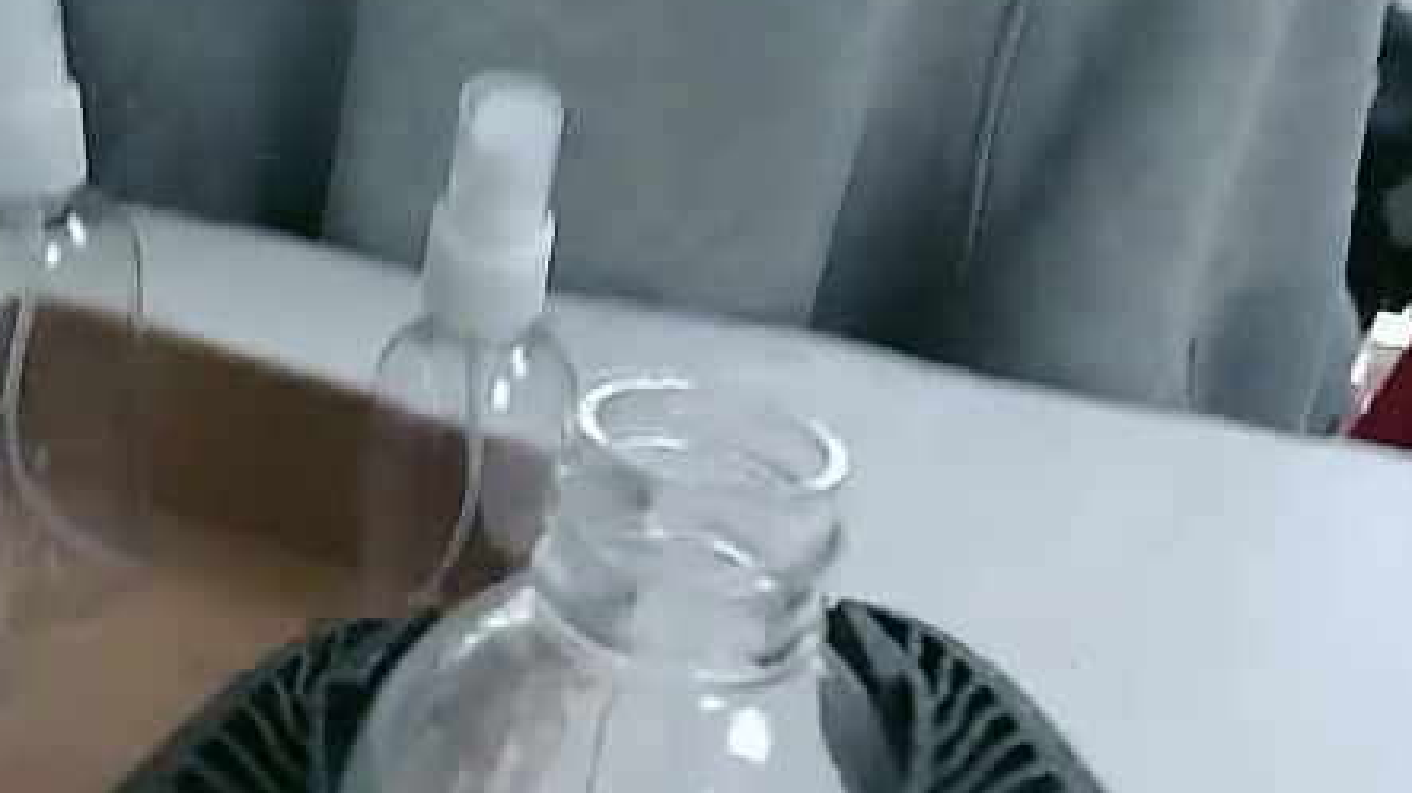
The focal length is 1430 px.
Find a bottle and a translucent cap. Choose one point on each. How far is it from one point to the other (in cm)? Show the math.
Bottle: at (473, 390), depth ~ 27.8 cm
Translucent cap: at (20, 97), depth ~ 25.9 cm
Difference in the image plane ~ 9.5 cm
Depth difference = 27.8 - 25.9 = 1.9 cm
Total distance = sqrt(difference in the image plane**2 + depth difference**2) = sqrt(9.5**2 + 1.9**2) = 9.7 cm
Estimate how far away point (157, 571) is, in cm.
35.2
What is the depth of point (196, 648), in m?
0.34
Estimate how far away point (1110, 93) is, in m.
0.49
